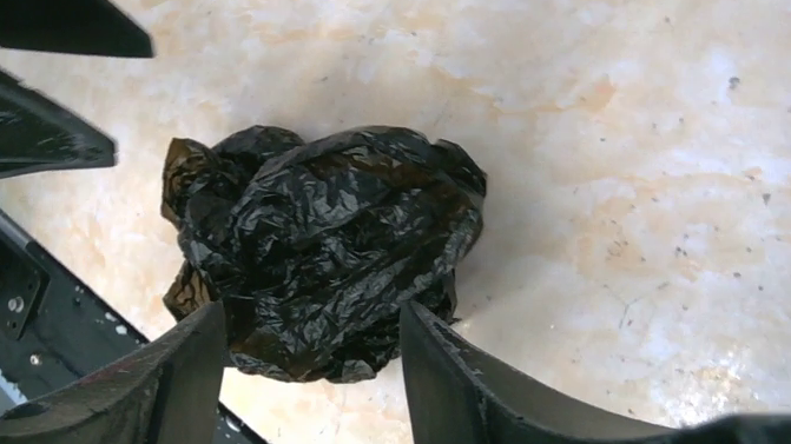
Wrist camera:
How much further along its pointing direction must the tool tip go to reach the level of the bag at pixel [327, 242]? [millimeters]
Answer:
Moving straight along its axis, the tool tip reaches the level of the bag at pixel [327, 242] after 41 mm.
